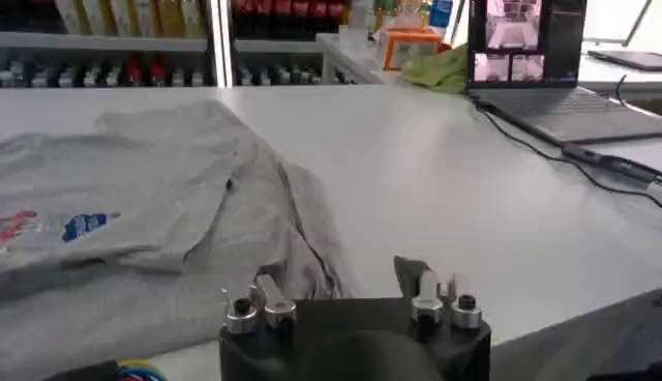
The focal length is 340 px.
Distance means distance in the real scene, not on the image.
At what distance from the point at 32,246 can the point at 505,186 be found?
50.4 centimetres

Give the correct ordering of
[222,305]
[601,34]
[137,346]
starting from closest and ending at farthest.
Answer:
[137,346]
[222,305]
[601,34]

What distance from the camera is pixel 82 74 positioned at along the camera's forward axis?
1.266 m

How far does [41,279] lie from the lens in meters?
0.255

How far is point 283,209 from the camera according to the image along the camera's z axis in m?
0.360

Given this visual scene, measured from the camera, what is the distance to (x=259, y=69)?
4.870ft

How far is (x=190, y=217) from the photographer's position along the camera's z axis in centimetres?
33.0

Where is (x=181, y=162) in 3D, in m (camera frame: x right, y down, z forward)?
(-0.185, -0.042, 0.410)

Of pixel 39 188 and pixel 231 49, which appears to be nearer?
pixel 39 188

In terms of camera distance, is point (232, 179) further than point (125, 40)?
No

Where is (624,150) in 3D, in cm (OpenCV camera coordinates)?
(49.7, -7.9, 58.2)

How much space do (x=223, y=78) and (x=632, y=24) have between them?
3.471 meters

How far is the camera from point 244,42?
49.78 inches

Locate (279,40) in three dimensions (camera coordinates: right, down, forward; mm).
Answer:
(-212, -596, 1307)

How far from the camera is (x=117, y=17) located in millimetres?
1123

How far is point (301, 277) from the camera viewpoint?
0.287 metres

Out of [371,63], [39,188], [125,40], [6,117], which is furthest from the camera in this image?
[125,40]

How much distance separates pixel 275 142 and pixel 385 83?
1.361 feet

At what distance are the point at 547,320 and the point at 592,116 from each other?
60.5 cm

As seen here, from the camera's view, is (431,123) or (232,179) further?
(431,123)

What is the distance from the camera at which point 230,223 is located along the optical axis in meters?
0.332

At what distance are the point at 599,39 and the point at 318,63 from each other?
2.645 m

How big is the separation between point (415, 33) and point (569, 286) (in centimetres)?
73.9
